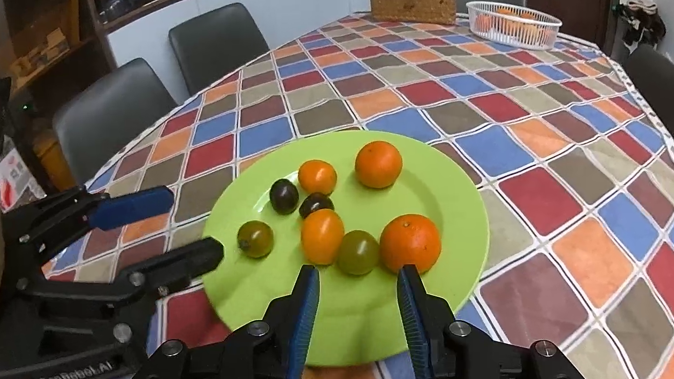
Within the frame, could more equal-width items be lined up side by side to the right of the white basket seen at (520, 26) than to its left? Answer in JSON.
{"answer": "no"}
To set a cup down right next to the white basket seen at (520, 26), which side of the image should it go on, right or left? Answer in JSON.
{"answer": "right"}
